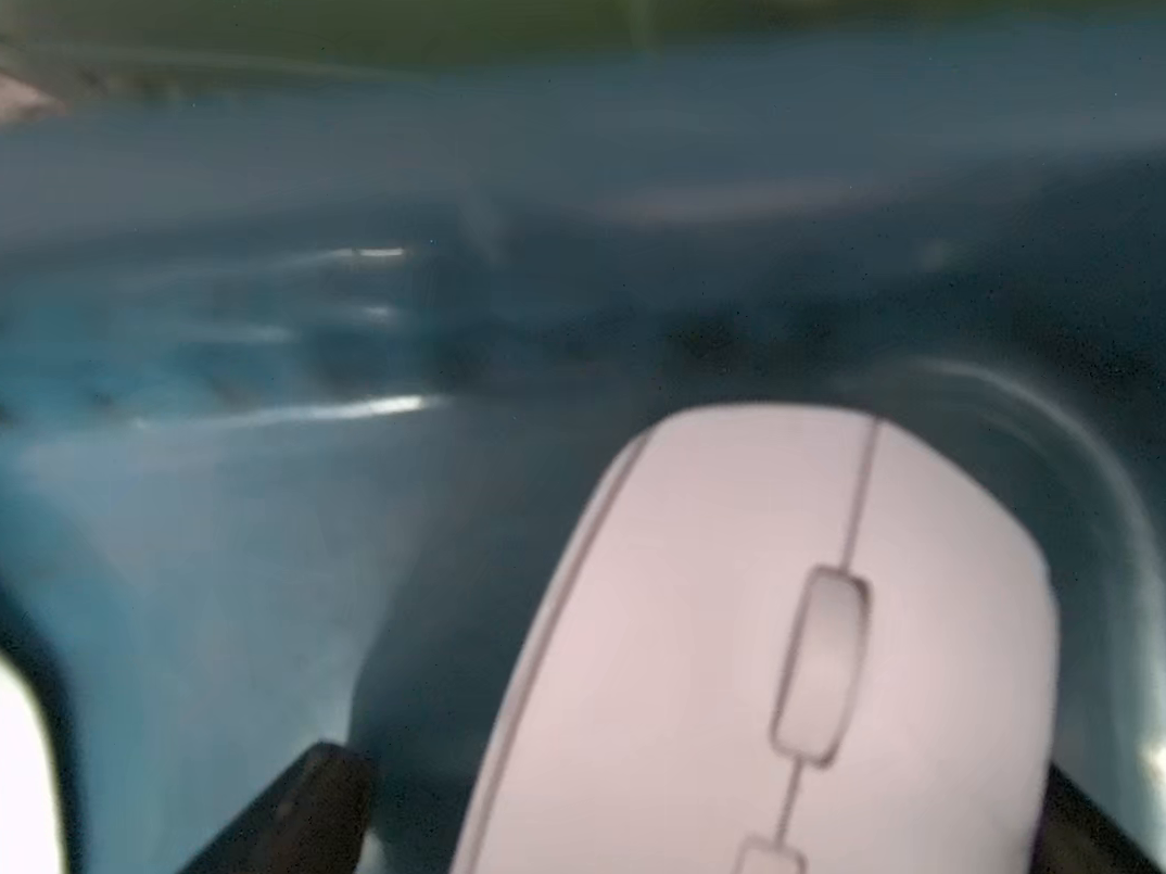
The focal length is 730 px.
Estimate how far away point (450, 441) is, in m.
0.10
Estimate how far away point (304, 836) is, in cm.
8.0
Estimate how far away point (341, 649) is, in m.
0.10
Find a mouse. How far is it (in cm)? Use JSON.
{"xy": [750, 676], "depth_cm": 6.6}
